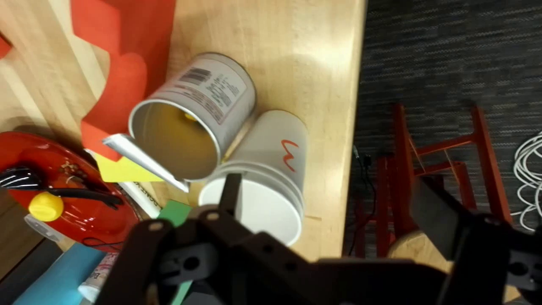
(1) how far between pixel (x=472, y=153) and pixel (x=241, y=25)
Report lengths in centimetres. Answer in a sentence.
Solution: The distance of pixel (x=472, y=153) from pixel (x=241, y=25) is about 139.8 centimetres.
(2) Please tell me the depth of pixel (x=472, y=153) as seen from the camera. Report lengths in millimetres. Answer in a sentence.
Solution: Measured from the camera, pixel (x=472, y=153) is 1329 millimetres away.
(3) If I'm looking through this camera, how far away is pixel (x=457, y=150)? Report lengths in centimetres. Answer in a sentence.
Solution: Relative to the camera, pixel (x=457, y=150) sits at a depth of 134.4 centimetres.
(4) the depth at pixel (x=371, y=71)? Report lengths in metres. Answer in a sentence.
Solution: Looking through the camera, pixel (x=371, y=71) is about 1.289 metres away.
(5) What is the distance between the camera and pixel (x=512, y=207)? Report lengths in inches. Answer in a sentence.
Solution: Relative to the camera, pixel (x=512, y=207) sits at a depth of 58.1 inches.
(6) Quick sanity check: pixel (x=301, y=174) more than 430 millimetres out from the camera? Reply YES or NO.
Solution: NO
